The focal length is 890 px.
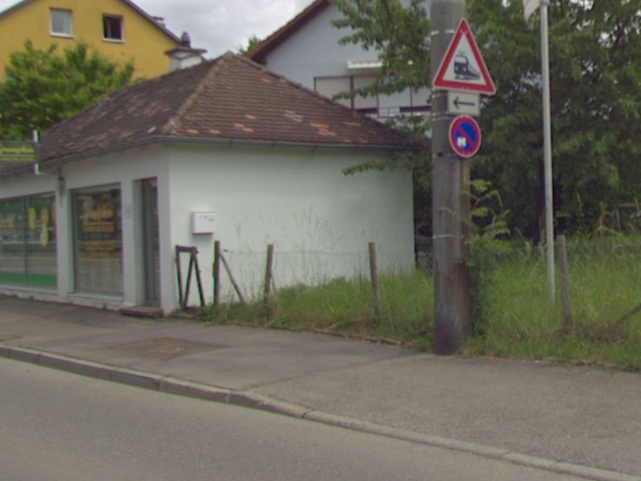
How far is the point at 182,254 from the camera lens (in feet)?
45.9

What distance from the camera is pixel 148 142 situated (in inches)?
545

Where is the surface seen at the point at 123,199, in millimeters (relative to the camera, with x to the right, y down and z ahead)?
(-3842, -796, 18632)

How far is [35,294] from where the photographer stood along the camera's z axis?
1913 cm

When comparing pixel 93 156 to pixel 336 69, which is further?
pixel 336 69

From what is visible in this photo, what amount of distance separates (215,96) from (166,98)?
1.56 meters

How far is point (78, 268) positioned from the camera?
17.8 meters

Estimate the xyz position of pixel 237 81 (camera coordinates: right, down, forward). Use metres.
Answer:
(-1.45, -2.78, 16.40)

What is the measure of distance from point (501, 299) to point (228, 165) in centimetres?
650

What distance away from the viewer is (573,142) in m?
14.0

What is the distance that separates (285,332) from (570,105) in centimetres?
713

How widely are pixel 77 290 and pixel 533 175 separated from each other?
8730mm

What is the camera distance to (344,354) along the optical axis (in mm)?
9557

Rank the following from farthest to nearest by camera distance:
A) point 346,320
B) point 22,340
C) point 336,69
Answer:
point 336,69
point 22,340
point 346,320

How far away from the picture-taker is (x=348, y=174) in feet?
50.5

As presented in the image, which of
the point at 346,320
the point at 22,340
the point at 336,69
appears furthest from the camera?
the point at 336,69

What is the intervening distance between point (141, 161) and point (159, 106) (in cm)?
194

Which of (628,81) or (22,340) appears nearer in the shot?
(22,340)

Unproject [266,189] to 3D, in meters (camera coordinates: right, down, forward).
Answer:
(-0.84, -0.82, 14.93)

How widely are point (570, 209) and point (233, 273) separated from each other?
7669mm

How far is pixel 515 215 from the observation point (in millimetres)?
22145

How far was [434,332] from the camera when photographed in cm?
969

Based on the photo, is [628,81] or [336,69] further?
[336,69]
